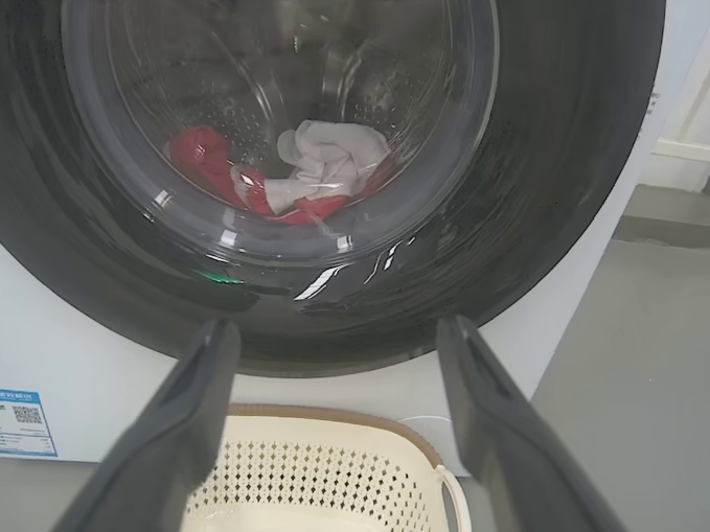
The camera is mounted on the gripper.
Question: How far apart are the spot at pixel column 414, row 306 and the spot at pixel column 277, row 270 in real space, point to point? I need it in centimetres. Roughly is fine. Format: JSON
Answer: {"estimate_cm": 12}

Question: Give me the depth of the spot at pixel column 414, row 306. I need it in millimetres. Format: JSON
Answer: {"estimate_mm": 419}

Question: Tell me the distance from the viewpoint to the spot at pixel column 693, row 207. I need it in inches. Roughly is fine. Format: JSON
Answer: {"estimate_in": 52}

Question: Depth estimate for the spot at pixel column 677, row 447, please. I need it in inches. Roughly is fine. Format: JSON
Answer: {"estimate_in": 29}

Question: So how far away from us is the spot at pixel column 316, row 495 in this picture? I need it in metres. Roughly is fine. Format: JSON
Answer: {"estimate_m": 0.59}

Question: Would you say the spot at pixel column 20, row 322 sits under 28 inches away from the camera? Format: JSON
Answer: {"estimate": true}

